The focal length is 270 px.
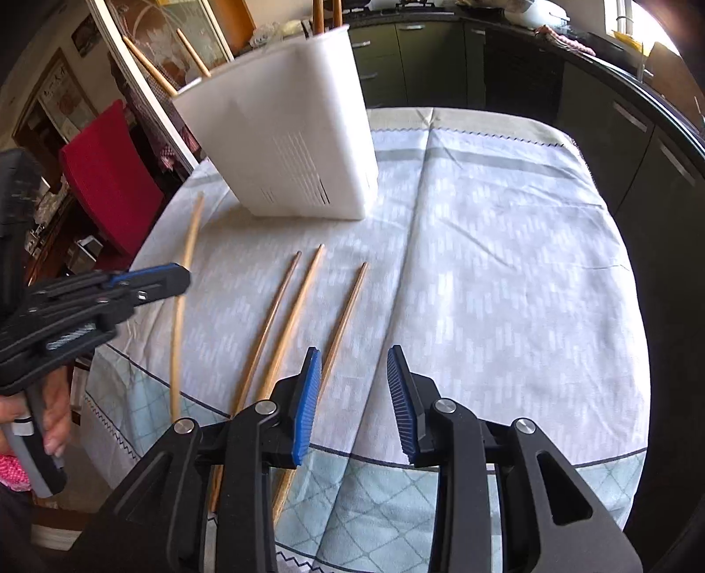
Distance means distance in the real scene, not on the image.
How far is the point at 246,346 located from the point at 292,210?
130mm

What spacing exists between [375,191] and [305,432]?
21.2 cm

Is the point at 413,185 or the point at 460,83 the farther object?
the point at 460,83

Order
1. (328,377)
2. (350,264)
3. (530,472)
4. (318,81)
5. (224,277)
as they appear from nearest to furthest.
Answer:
(530,472)
(318,81)
(328,377)
(350,264)
(224,277)

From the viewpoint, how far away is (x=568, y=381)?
0.424 ft

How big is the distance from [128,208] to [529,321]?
1.246 meters

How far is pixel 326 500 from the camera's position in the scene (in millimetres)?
131

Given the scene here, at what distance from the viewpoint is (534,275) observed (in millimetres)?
170

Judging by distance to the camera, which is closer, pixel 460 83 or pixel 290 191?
pixel 290 191

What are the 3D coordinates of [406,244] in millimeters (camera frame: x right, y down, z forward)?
(44, -37, 209)

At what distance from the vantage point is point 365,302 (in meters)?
0.193

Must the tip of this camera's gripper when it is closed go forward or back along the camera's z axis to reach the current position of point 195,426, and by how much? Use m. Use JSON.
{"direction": "back", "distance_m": 0.065}

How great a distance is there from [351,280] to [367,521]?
16.9 cm

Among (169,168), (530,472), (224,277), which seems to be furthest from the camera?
(169,168)

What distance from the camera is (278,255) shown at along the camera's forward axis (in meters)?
0.234

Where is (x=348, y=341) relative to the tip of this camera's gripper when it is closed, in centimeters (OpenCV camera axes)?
(-0.2, -0.2, 5.2)

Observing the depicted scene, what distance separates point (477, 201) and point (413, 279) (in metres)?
0.101

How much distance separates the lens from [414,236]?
0.688 ft

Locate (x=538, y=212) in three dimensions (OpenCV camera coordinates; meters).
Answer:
(0.170, -0.071, 0.195)

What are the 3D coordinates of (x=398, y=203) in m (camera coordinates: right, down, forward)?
(0.043, -0.078, 0.232)

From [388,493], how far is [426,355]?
0.295ft

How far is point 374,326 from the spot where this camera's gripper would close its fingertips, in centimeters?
5.7

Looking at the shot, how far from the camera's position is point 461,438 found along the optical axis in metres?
0.062

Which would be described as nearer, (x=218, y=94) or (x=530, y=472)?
(x=530, y=472)

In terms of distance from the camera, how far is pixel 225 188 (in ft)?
1.055

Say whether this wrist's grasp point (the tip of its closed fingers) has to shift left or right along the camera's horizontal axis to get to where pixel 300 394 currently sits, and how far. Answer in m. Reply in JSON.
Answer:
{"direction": "left", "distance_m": 0.018}

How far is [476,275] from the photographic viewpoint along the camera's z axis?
0.182 meters
